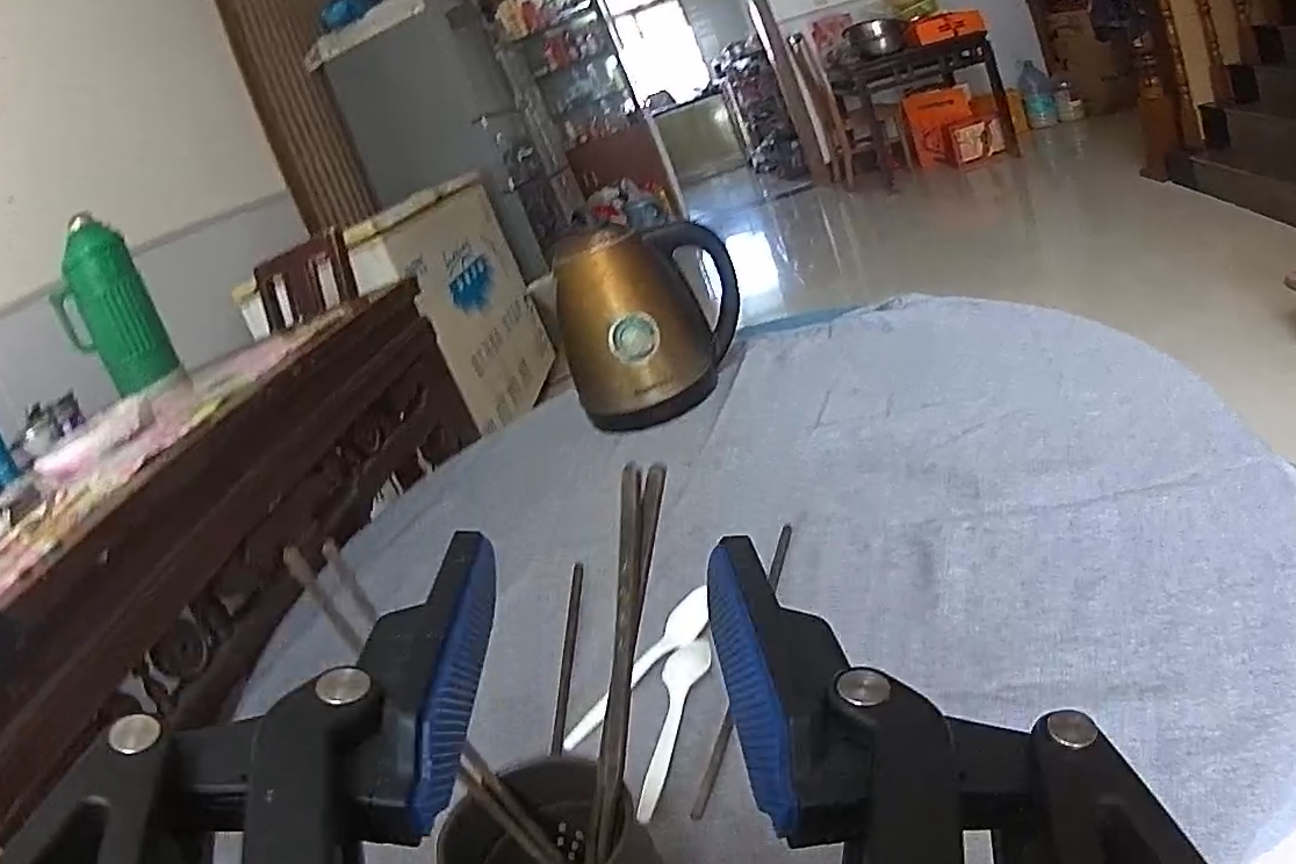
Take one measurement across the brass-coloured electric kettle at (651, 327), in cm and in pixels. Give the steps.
True span ≈ 20.1 cm
Endpoints: (637, 231), (665, 421)
Apparent span = √((665 - 637)² + (421 - 231)²) = 192 px
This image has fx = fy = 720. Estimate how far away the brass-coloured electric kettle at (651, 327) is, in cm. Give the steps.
Depth = focal length · true span / apparent span = 720 · 20.1 / 192 = 75.4 cm
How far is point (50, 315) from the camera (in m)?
1.383
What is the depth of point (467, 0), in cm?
319.0
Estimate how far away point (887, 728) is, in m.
0.069
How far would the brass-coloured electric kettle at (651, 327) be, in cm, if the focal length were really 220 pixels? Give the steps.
Depth = focal length · true span / apparent span = 220 · 20.1 / 192 = 23.0 cm
